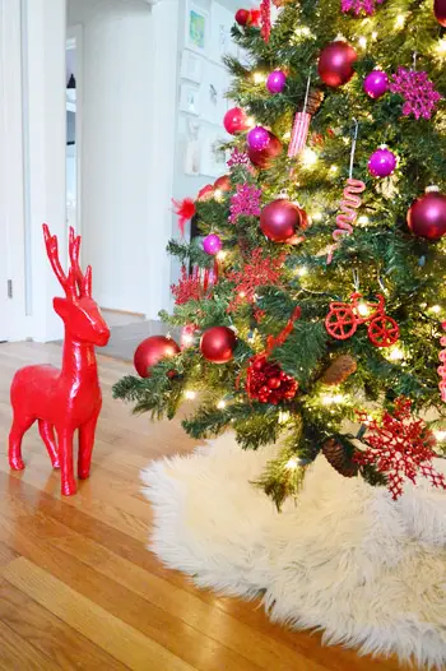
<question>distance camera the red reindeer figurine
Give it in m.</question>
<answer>1.37</answer>
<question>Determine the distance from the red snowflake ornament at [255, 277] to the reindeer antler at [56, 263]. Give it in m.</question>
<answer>0.39</answer>
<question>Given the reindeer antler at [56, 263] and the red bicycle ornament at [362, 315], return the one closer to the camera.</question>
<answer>red bicycle ornament</answer>
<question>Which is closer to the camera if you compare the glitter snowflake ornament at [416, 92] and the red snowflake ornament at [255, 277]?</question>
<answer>glitter snowflake ornament</answer>
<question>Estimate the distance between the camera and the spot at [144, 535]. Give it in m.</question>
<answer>1.28</answer>
